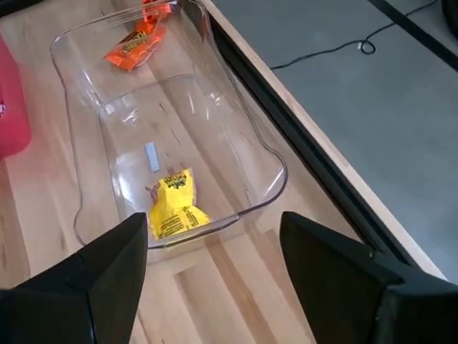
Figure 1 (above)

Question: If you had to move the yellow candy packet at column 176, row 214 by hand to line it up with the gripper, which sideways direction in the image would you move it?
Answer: right

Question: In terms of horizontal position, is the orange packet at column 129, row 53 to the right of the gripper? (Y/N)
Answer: N

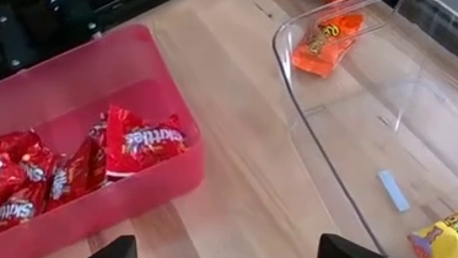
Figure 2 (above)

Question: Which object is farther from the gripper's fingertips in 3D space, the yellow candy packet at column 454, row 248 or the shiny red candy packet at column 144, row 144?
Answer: shiny red candy packet

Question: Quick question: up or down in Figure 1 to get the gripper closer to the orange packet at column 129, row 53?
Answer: up

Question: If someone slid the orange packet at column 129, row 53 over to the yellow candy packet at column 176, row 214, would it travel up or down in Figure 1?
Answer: down

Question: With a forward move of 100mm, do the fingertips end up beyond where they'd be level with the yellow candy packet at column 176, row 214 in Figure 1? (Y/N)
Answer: N

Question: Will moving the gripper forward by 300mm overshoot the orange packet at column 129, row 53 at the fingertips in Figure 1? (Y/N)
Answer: N

